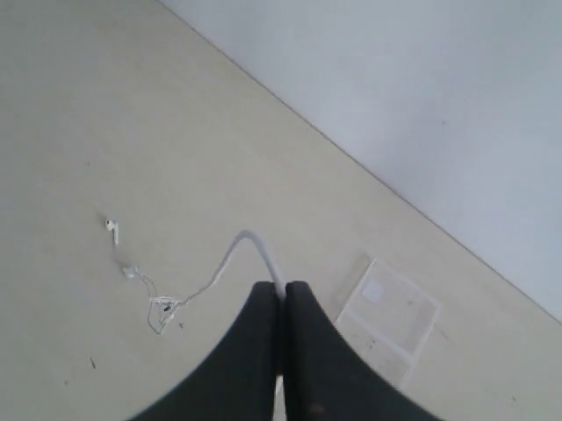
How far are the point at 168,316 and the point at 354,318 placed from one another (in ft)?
0.81

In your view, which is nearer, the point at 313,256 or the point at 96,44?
the point at 313,256

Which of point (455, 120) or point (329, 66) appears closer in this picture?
point (455, 120)

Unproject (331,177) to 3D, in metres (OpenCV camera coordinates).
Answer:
(0.085, -0.026, 0.712)

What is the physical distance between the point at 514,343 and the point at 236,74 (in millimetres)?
621

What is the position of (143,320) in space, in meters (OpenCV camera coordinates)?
(-0.172, 0.161, 0.551)

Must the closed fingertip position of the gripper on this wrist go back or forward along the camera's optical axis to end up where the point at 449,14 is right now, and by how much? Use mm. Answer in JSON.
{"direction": "forward", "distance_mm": 361}

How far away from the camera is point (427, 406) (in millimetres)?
545

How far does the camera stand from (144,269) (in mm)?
586

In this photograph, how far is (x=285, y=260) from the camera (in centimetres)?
62.2

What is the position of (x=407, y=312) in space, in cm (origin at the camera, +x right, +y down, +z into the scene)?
(17.9, 16.6, 60.6)

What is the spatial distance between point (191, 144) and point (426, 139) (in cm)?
36.2

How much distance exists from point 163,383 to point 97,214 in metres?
0.25

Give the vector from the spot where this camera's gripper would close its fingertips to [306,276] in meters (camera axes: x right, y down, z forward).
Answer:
(0.038, 0.086, 0.494)

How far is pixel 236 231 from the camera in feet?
2.08

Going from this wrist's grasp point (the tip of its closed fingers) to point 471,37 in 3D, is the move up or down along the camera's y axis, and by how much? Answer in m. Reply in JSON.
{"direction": "up", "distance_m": 0.204}

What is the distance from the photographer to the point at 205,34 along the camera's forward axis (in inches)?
32.70

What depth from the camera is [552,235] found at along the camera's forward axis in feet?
1.83

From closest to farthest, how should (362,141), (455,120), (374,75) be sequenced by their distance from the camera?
1. (455,120)
2. (374,75)
3. (362,141)

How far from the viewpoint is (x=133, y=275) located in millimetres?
579

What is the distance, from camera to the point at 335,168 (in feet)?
2.37

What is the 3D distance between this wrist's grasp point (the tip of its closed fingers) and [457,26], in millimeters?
465

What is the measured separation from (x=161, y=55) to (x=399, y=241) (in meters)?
0.54

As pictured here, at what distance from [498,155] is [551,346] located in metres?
0.29

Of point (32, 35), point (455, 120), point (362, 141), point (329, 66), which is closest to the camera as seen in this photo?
point (455, 120)

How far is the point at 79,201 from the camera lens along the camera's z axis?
24.60 inches

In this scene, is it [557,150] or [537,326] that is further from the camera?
[537,326]
